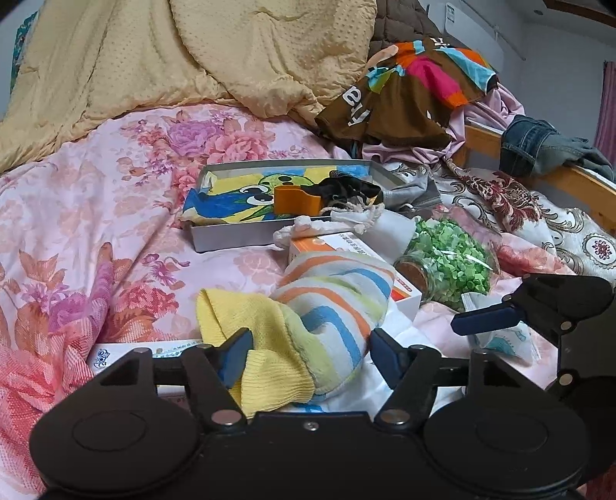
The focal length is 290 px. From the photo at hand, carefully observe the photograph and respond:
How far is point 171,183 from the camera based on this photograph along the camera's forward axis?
445 millimetres

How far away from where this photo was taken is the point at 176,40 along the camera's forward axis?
1.909 ft

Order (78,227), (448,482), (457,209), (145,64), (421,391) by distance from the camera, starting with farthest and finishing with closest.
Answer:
(145,64), (457,209), (78,227), (421,391), (448,482)

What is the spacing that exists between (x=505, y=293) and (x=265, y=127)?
2.006 ft

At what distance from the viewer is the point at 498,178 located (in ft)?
1.503

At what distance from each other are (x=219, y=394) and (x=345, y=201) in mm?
315

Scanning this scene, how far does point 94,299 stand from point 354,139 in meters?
0.644

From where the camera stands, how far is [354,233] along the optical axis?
0.335 meters

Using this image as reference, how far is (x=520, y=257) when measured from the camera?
33.8 centimetres

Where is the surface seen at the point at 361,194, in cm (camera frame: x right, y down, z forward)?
(6.3, -9.3, 35.9)

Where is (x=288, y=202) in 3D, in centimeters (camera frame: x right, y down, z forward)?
(-3.3, -8.9, 39.3)

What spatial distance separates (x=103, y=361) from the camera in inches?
5.62

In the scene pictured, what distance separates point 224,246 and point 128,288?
0.454ft

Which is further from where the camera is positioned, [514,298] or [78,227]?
[78,227]

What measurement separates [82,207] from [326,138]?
59.8 centimetres

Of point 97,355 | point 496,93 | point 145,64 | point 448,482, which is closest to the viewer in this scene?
point 448,482

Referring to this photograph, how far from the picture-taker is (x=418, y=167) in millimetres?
579

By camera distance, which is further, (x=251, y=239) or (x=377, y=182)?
(x=377, y=182)

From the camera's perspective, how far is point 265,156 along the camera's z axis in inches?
23.41

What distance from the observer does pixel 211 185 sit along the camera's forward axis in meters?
0.464

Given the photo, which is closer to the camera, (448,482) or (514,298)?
(448,482)

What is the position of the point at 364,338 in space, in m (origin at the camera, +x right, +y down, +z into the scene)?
(0.029, 0.041, 0.158)

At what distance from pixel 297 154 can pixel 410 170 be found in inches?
10.26
